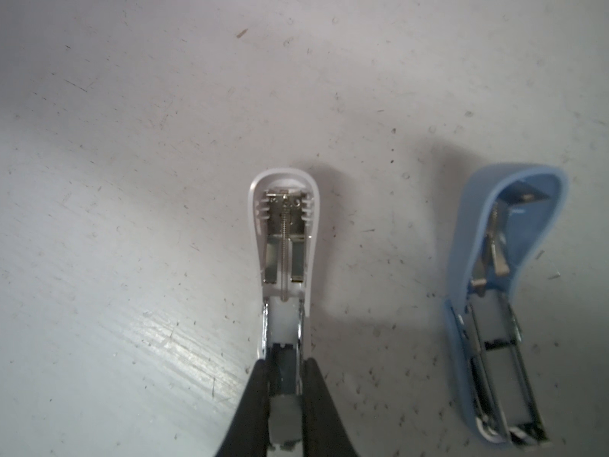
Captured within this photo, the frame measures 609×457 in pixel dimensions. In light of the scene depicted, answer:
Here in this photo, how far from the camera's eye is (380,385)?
0.123 metres

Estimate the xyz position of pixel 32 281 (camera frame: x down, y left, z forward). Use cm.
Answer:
(2.6, 14.5, 12.6)

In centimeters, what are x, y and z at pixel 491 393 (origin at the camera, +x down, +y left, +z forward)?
(6.2, -7.5, 11.0)

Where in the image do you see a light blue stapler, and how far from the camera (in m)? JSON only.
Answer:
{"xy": [503, 301], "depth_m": 0.113}

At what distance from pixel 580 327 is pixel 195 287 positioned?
18.3 cm

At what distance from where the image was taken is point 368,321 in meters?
0.127

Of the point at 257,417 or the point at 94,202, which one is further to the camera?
the point at 94,202

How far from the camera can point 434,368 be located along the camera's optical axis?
0.124 meters

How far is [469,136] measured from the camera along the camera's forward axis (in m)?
0.143

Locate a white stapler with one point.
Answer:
(283, 237)

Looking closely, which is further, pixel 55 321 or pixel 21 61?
pixel 21 61

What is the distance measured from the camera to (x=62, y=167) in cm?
13.6

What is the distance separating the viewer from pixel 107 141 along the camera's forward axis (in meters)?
0.138

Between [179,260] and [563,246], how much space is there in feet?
0.624

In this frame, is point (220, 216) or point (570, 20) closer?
point (220, 216)

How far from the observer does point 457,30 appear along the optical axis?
0.503 ft

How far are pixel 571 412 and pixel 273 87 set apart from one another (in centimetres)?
20.4

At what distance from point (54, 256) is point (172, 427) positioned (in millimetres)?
104

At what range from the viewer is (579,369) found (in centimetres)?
12.6
